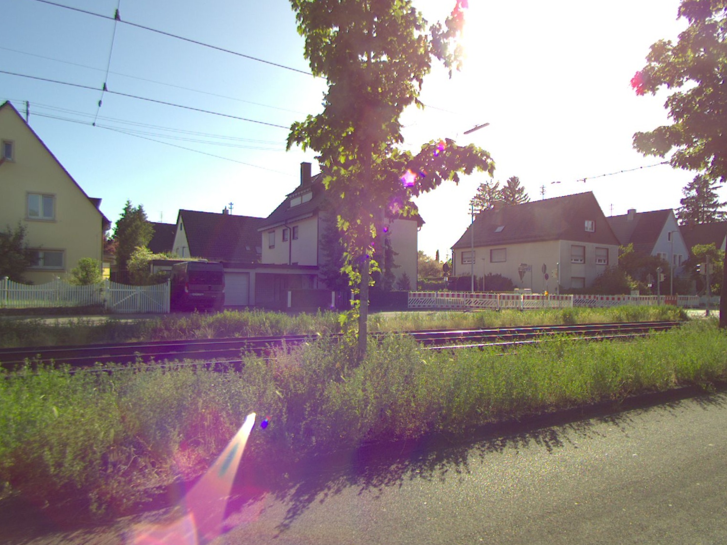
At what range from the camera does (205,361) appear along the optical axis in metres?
9.25

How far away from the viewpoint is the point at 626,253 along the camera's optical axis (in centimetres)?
5587

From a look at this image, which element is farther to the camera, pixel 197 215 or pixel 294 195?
pixel 197 215

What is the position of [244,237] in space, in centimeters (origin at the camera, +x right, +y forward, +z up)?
(-1420, 5578, 404)

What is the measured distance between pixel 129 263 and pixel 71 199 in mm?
4493

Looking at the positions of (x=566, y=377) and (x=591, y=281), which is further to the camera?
(x=591, y=281)

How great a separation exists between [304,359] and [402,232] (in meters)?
32.6

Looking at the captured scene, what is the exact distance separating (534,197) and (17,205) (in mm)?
49876

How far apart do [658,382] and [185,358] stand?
8.13 m

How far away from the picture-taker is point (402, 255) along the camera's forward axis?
123 ft

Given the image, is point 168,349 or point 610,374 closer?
point 610,374

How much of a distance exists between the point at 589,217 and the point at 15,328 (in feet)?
171

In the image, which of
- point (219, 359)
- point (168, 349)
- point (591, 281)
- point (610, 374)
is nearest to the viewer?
point (610, 374)

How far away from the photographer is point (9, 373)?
765 centimetres

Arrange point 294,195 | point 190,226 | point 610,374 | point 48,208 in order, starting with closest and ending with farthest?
point 610,374
point 48,208
point 294,195
point 190,226

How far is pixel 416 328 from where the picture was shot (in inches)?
613

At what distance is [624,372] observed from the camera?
640 cm

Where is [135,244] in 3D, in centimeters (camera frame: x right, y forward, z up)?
(-1555, 3173, 185)

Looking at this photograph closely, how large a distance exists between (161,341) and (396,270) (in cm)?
2695

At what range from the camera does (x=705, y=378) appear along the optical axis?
722 centimetres

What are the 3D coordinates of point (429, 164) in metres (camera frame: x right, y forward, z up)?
(0.80, 5.81, 1.27)

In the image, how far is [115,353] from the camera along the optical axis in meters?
10.2

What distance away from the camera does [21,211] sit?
2422cm
